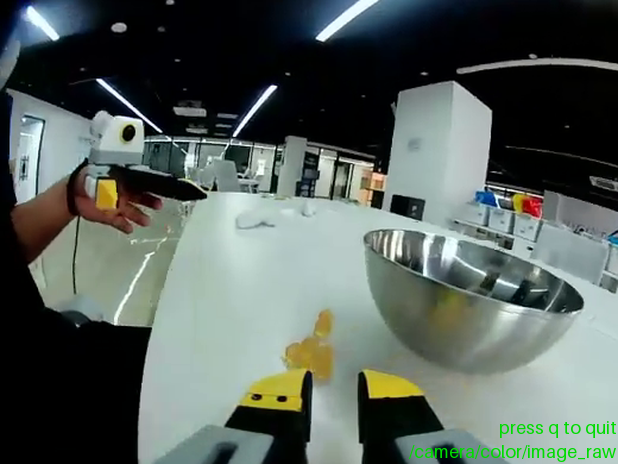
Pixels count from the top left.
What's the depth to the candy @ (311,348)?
18.5 centimetres.
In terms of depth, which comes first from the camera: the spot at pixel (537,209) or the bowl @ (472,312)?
The bowl @ (472,312).
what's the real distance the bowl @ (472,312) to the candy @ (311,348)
12.9 centimetres.
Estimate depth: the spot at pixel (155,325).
18.1 centimetres.
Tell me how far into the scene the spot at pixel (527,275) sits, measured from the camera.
16.8 centimetres.
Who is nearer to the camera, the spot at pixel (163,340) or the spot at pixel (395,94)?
The spot at pixel (163,340).
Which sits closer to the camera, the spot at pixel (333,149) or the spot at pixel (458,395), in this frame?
The spot at pixel (458,395).
